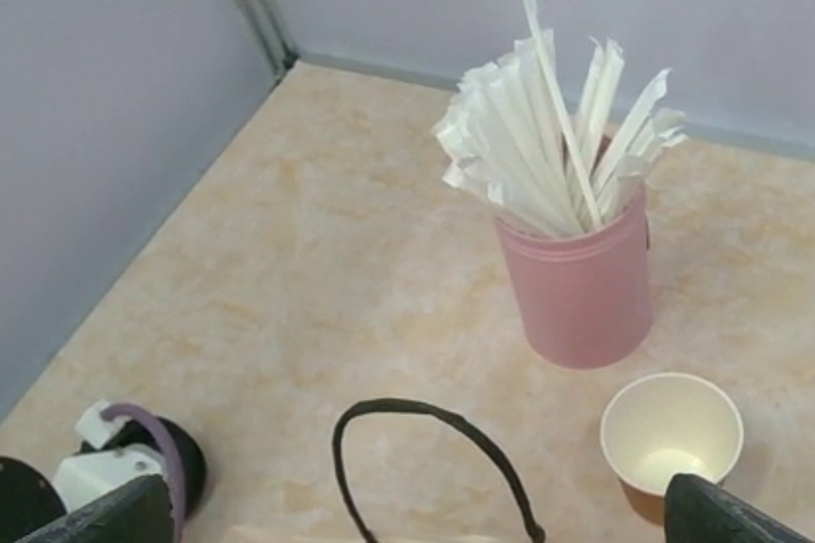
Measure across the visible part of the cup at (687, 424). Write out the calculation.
True size ≈ 9.3 cm
Edge pixels: (614, 472), (729, 397)
Apparent size = √((729 - 614)² + (472 - 397)²) = 137 px
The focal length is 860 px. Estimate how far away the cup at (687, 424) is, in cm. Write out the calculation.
Depth = focal length · true size / apparent size = 860 · 9.3 / 137 = 58.4 cm
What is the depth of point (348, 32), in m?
0.963
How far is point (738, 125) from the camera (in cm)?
79.2
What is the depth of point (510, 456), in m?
0.667
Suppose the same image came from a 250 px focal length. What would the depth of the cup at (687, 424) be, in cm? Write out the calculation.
Depth = focal length · true size / apparent size = 250 · 9.3 / 137 = 17.0 cm
